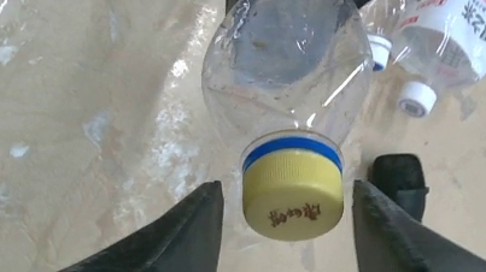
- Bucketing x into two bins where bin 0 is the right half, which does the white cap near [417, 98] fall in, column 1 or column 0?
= column 0
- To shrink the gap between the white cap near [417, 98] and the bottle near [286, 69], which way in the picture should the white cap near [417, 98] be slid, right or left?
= left
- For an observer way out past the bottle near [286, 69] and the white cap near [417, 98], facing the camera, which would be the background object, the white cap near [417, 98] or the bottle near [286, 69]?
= the bottle
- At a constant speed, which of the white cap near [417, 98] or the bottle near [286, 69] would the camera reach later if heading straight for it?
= the white cap
